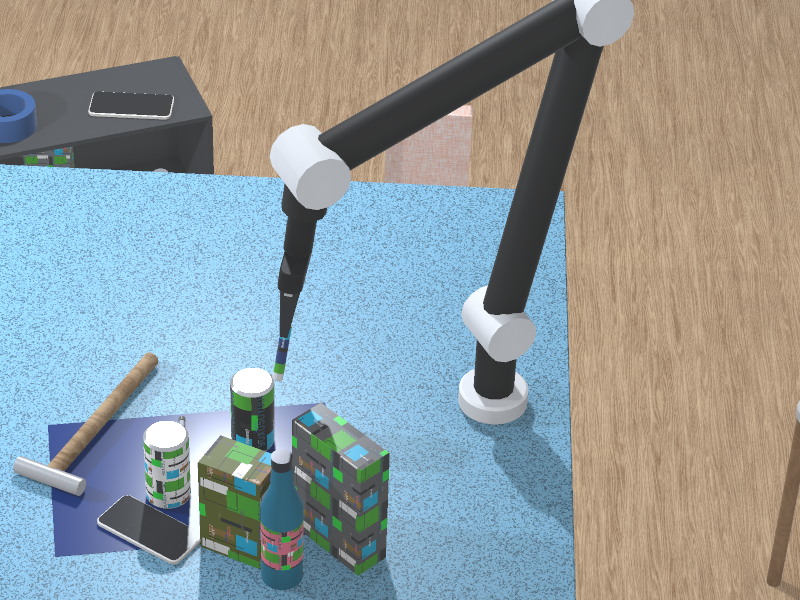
How far does the bottle at (281, 526) lie from the point of view of this shot? (Unit: centimeters) -> 318 cm
Given 100 cm, is the can at (252, 408) nearer the camera than that? True or false? -> False
For this image, determine the depth of the box at (341, 487). (Unit: centimeters) -> 321 cm
Taking 100 cm as the threshold, is point (295, 562) beyond it from the camera? True or false? -> True
Need the closer of point (294, 454) and point (625, 428) to the camera. -> Point (294, 454)
